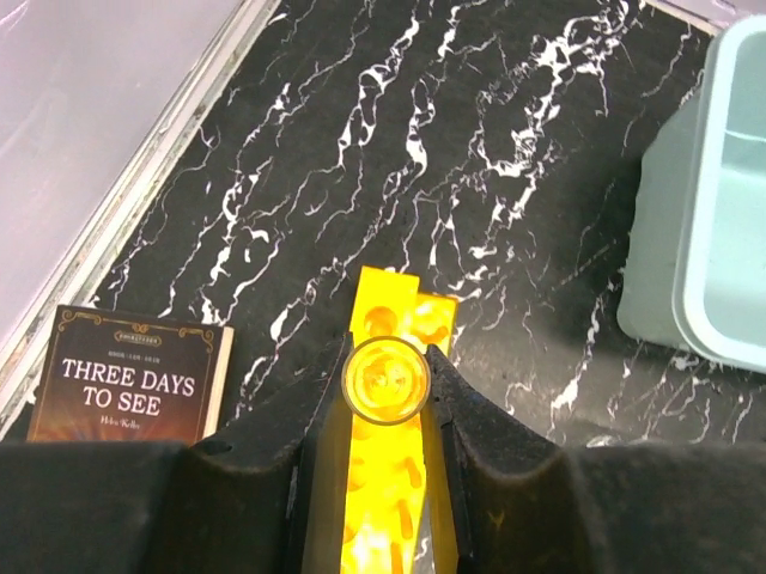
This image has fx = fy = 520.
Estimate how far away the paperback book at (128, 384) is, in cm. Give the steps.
Real span ≈ 14.8 cm
Edges: (42, 372), (223, 397)
Apparent span = √((223 − 42)² + (397 − 372)²) = 183 px
Distance from the camera = focal length × real span / apparent span = 520 × 14.8 / 183 = 42.1 cm
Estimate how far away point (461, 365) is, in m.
0.42
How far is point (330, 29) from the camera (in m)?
0.46
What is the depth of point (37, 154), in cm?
37.6
